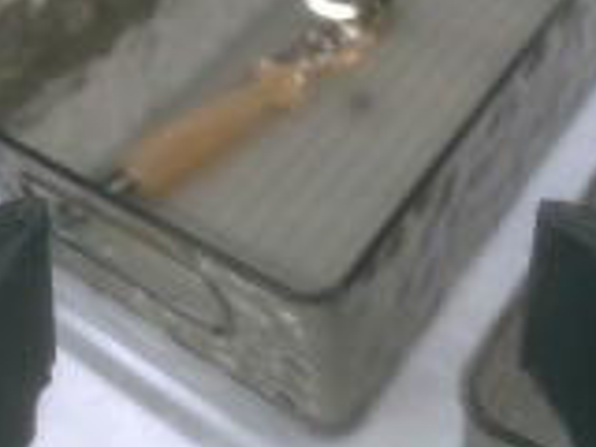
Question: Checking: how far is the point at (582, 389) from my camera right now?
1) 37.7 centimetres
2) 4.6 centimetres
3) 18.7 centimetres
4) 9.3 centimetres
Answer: 4)

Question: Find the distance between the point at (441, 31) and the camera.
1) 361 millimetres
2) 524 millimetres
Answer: 1)

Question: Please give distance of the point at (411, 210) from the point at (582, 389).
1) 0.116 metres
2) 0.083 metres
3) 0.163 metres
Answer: 1)

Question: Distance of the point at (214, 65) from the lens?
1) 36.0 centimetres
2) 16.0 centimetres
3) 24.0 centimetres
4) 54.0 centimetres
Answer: 1)

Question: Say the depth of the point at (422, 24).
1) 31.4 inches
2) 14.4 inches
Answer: 2)

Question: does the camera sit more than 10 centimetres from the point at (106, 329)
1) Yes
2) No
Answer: 1)

